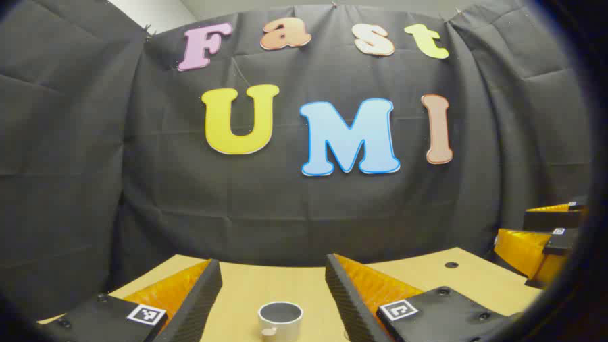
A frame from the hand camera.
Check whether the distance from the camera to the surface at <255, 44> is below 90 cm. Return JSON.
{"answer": true}

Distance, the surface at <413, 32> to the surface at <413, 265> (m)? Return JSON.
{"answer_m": 0.903}

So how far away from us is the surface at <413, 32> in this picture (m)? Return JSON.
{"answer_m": 0.605}

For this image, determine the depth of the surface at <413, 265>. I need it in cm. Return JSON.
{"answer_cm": 46.1}

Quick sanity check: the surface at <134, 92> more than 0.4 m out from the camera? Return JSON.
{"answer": true}

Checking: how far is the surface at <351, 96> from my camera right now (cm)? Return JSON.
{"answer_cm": 58.9}

